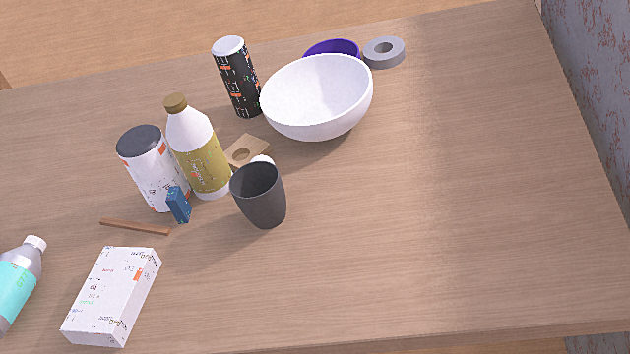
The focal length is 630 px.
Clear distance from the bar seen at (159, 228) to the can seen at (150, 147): 0.024 meters
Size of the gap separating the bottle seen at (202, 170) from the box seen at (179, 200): 0.021 meters
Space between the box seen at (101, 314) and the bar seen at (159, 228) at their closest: 0.046 meters
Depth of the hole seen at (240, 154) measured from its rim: 0.011 meters
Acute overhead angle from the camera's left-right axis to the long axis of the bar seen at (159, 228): 21°
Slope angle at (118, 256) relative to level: 0°
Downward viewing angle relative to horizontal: 43°
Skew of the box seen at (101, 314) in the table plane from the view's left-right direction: 78°
